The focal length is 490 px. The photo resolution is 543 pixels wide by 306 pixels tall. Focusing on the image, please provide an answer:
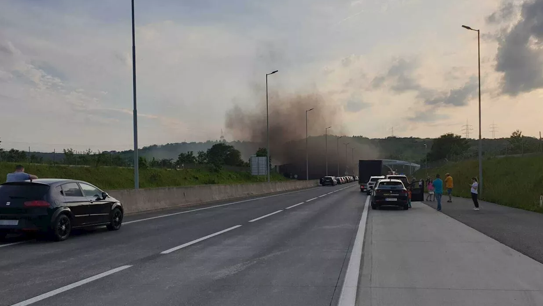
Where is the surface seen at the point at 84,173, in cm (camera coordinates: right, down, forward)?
(-1344, 148, 3505)

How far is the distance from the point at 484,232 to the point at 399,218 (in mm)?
4797

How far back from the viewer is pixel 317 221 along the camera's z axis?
1587 centimetres

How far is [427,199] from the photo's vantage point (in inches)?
1231

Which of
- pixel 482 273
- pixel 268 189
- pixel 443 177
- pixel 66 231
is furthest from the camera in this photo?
pixel 443 177

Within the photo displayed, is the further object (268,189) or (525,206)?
(268,189)

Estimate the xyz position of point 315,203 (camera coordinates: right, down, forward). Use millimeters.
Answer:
(2343, 2708, 25851)

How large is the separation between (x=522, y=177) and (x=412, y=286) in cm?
2884

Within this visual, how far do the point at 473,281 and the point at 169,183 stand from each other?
4027 cm

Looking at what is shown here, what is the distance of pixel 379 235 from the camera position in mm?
11988

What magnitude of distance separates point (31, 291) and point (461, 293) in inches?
211

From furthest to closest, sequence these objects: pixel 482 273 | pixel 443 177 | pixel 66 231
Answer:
pixel 443 177
pixel 66 231
pixel 482 273

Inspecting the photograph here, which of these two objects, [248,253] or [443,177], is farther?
[443,177]

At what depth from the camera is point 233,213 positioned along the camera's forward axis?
19.0m

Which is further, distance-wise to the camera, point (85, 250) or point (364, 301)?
point (85, 250)

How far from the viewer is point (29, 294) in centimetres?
597

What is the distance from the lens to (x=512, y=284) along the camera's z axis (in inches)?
254

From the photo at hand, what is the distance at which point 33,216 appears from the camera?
34.4ft

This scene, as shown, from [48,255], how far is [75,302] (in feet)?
12.6

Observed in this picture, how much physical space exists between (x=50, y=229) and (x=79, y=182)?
2.00m

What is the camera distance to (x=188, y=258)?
8.62 metres

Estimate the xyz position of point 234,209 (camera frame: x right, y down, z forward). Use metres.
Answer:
(-1.65, 2.49, 21.41)

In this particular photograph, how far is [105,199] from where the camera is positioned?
1286 centimetres
